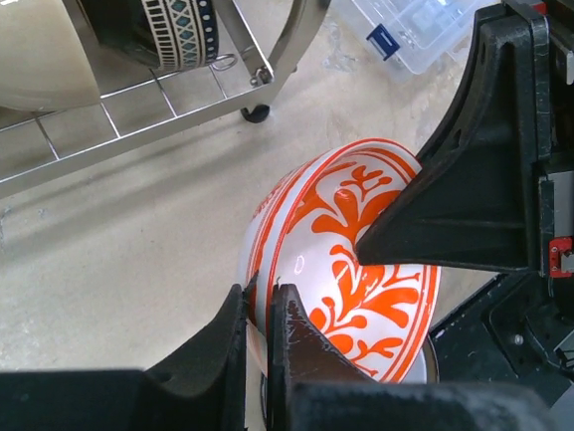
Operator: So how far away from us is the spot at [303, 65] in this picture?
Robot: around 37.2 centimetres
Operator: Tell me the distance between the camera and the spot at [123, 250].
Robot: around 30.1 centimetres
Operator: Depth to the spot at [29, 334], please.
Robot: around 27.5 centimetres
